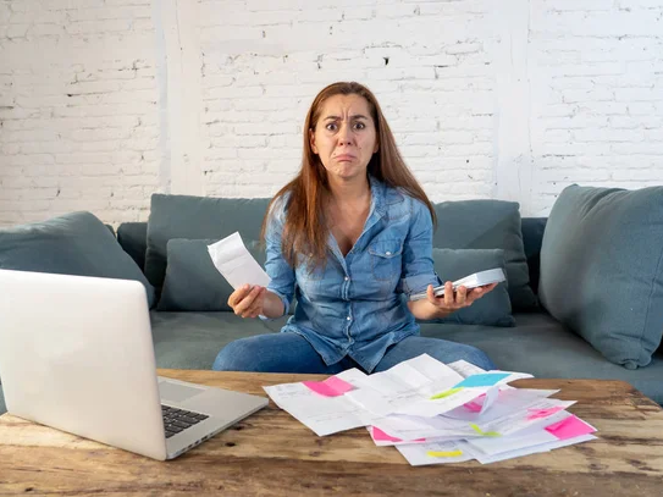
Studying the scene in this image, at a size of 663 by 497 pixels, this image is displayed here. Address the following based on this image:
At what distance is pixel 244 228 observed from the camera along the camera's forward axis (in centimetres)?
253

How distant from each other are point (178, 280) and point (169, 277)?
5cm

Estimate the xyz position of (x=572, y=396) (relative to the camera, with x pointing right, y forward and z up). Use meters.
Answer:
(0.44, 1.11, -0.27)

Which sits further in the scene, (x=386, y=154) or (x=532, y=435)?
(x=386, y=154)

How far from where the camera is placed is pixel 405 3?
274 cm

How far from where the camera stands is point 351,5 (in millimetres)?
2782

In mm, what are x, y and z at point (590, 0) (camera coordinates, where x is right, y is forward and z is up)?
(1126, 2622, 1078)

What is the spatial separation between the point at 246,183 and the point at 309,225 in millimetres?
1306

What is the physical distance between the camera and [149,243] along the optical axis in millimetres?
2629

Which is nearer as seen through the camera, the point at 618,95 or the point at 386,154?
the point at 386,154

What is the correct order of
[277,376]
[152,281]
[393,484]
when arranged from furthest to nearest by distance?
[152,281] > [277,376] > [393,484]

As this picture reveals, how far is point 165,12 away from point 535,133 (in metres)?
1.84

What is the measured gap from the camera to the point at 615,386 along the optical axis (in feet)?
3.84

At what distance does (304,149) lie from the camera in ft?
5.98

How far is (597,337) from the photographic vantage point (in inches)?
70.1

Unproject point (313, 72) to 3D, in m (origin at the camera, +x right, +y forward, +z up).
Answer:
(-0.09, 2.85, 0.82)

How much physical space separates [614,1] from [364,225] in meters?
1.72

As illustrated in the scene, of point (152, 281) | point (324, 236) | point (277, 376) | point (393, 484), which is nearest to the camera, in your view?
point (393, 484)

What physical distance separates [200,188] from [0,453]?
2.15 meters

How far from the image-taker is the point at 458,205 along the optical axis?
246cm

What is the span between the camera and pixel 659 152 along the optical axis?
2655mm

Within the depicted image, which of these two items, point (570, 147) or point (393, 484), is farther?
point (570, 147)

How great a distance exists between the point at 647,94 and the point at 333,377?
2.19 m
